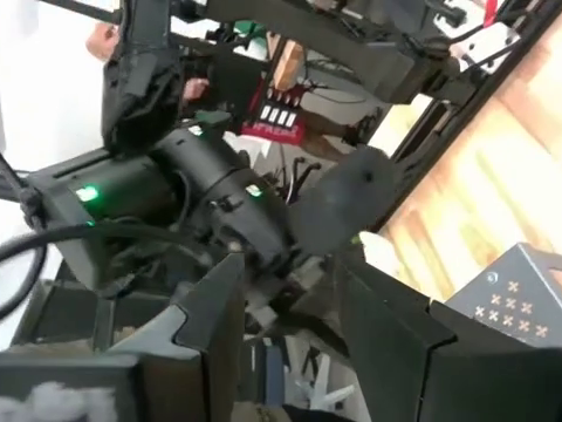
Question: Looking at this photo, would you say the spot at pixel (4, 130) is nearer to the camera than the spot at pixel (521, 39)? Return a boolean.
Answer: false

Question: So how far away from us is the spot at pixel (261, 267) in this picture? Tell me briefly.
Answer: It's 22.6 cm away.

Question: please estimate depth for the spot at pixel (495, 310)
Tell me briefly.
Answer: 26.6 cm from the camera.

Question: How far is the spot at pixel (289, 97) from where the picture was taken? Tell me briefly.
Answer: Estimated at 179.3 cm.

